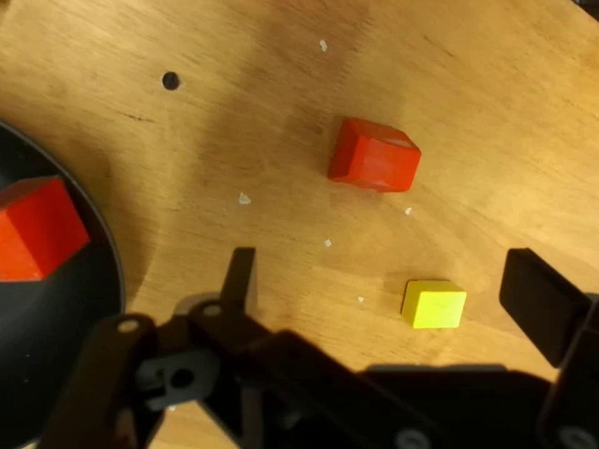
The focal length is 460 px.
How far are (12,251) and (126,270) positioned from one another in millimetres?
69

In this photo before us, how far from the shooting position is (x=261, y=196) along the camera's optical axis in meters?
0.28

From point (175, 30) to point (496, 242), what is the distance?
10.03 inches

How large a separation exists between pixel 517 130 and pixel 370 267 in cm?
13.5

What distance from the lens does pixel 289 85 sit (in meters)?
0.26

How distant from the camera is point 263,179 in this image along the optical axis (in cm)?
27.2

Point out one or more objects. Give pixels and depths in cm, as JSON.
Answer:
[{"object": "orange-red block", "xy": [26, 231], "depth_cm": 20.6}, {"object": "chunky red block", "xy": [378, 163], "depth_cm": 25.3}, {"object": "yellow block", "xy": [434, 305], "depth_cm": 31.0}]

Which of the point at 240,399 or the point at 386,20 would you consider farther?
the point at 386,20

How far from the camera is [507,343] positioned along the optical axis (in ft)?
1.20

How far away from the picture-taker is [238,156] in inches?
10.41

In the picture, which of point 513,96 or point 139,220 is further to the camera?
point 513,96

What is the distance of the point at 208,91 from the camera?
250 mm

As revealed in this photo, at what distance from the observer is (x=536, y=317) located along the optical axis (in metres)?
0.14

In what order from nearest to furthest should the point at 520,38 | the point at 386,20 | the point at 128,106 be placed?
1. the point at 128,106
2. the point at 386,20
3. the point at 520,38

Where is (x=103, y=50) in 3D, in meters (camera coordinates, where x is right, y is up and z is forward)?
(-0.098, 0.087, 0.231)

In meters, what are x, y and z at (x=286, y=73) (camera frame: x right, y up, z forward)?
(-0.007, 0.085, 0.257)

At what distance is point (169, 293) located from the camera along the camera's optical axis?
27.9 centimetres

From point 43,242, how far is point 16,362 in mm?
81
